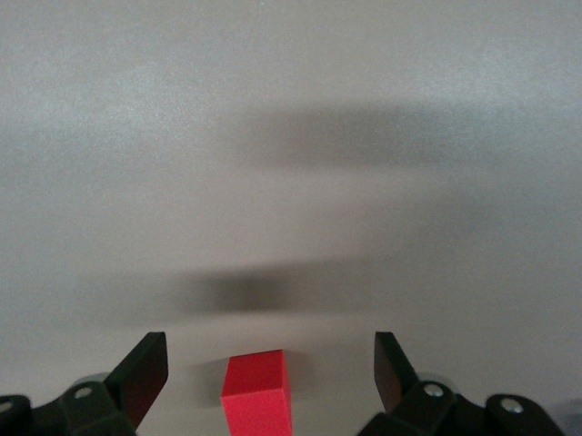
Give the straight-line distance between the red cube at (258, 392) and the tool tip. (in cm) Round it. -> 4 cm
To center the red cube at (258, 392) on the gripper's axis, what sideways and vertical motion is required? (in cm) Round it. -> 1 cm to the left, 3 cm down
